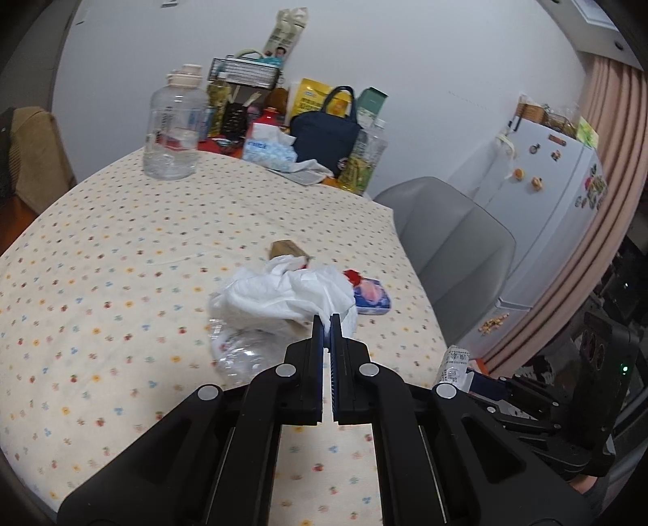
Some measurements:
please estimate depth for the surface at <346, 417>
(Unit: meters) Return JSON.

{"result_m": 0.067}

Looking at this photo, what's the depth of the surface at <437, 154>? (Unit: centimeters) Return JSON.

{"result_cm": 105.4}

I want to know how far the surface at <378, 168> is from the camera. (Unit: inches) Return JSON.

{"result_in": 42.7}

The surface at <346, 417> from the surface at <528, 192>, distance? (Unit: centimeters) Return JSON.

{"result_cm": 125.2}

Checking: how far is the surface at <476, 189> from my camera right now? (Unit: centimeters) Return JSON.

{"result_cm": 112.7}

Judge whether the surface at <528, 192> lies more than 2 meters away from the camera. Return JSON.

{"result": false}

